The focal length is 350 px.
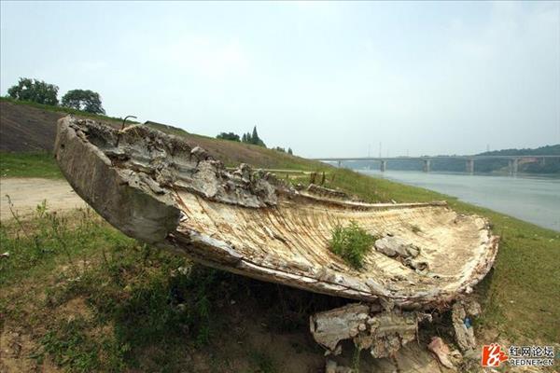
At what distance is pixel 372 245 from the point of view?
18.7 feet

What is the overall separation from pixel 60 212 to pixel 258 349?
5136 millimetres

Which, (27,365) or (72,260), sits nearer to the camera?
(27,365)

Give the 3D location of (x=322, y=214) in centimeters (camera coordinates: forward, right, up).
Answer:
(564, 69, -46)

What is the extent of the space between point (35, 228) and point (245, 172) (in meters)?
3.49

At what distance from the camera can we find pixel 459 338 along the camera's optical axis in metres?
3.80

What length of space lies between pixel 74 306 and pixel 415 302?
134 inches

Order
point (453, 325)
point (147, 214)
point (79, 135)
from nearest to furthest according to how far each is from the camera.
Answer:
point (147, 214) < point (79, 135) < point (453, 325)

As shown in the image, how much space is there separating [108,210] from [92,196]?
0.59ft

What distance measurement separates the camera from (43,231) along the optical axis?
493cm

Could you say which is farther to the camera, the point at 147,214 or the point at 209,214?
the point at 209,214

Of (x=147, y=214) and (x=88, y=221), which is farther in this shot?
(x=88, y=221)

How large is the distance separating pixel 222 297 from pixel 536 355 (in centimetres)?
358

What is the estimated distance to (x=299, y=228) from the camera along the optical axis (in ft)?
15.6

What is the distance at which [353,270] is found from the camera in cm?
429

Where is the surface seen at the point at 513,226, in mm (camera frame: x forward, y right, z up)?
(11312, 7639, -1296)

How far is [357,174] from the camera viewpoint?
21.0 metres

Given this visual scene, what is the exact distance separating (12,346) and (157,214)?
2073 millimetres

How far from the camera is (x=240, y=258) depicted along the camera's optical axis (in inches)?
102

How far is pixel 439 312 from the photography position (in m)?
3.92

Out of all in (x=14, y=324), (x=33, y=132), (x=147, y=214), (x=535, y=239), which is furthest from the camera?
(x=33, y=132)

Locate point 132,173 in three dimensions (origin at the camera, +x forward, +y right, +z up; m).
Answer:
(2.24, -0.96, 0.08)

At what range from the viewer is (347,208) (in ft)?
21.4
